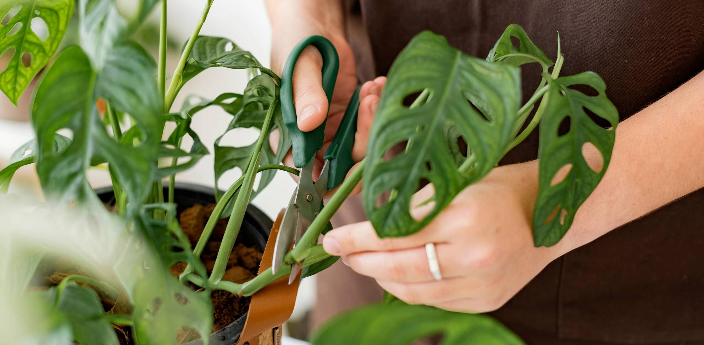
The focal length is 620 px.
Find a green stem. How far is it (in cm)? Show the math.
Position in the image: (241, 201)
Edges: (214, 282), (274, 99)
Size in pixels = √((274 - 214)² + (282 - 99)²) = 193 px
Actual size ≈ 14.0 cm
Distance from the camera = focal length · actual size / size in pixels = 620 · 14.0 / 193 = 45.0 cm
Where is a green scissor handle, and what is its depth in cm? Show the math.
Position in the image: (286, 97)
Edges: (298, 166), (316, 35)
Size in pixels = √((316 - 298)² + (166 - 35)²) = 132 px
Actual size ≈ 10.3 cm
Distance from the camera = focal length · actual size / size in pixels = 620 · 10.3 / 132 = 48.4 cm
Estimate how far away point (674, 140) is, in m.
0.466
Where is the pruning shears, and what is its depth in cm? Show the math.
Position in the image: (307, 151)
Edges: (291, 282), (327, 39)
Size in pixels = √((327 - 291)² + (282 - 39)²) = 246 px
Actual size ≈ 19.1 cm
Distance from the camera = focal length · actual size / size in pixels = 620 · 19.1 / 246 = 48.1 cm
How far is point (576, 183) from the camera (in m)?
0.366
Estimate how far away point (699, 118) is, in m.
0.470
